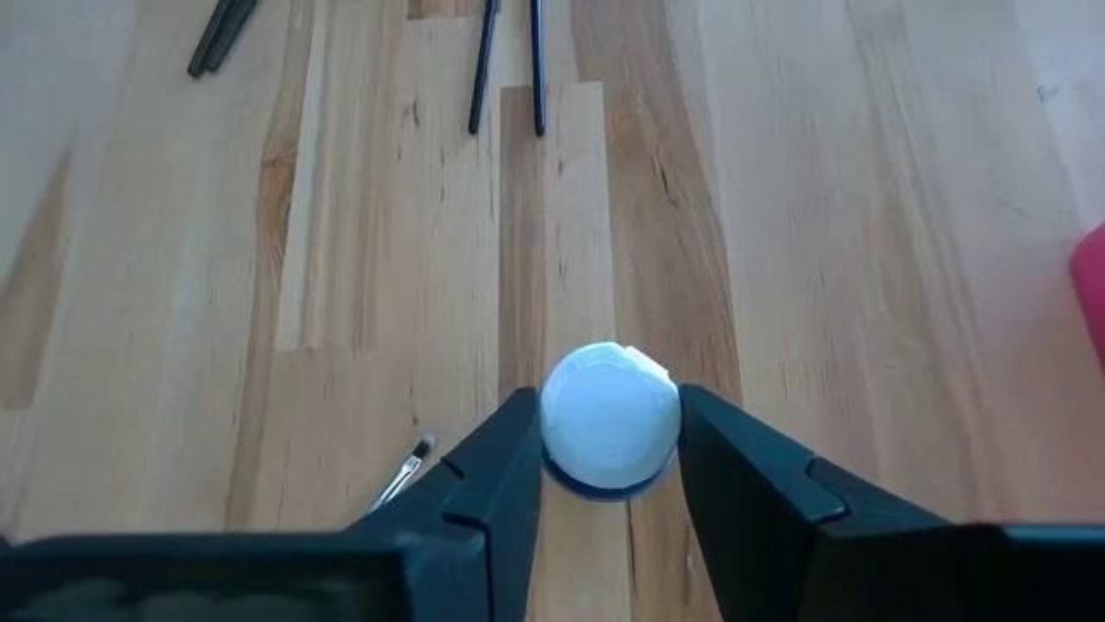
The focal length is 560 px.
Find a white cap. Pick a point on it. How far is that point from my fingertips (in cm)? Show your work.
Where the fingertips would meet: pixel (617, 405), depth ≈ 10.9 cm
White cap: pixel (612, 412), depth ≈ 10.1 cm
Forward = object depth - fingertip depth = 10.1 - 10.9 = -0.8 cm
Right of the fingertips ≈ -0.2 cm
Down from the fingertips ≈ 0.0 cm
Straight-line distance = √(forward² + right² + down²) = √((-0.8)² + (-0.2)² + 0.0²) = 0.8 cm
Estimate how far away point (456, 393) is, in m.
0.21
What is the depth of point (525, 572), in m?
0.08
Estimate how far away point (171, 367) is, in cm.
21.4
